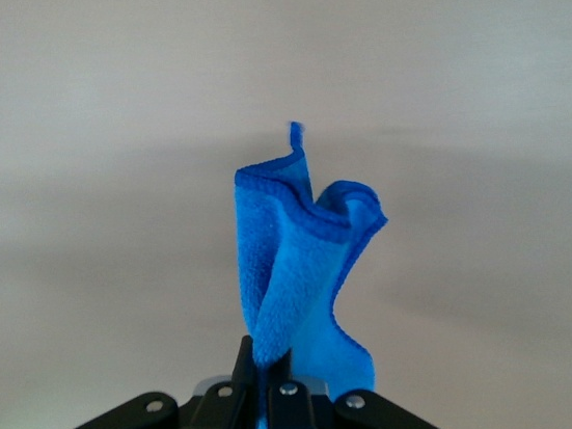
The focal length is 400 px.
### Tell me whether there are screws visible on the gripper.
Yes, round metal screws are visible on the gripper.

### Please give distance of the towel at <306, 262> from point <368, 217>. Reply in plain English.
Straight line: 2.9 centimetres.

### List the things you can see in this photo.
A blue cloth, a black gripper with metal screws, and a plain pale greyish background are in view.

### Of point <368, 217> and point <382, 116>, is the latter farther from the camera?
Yes.

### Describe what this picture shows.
A black gripper at the bottom of the picture holds a bunched-up, fuzzy cloth with a stitched edge and a small loop against a plain pale greyish background.

### Depth reading at the towel at <306, 262>? Reply in plain English.
It's about 14.4 centimetres away.

### How much distance separates the camera from point <354, 14>? Reply in plain English.
About 33.4 centimetres.

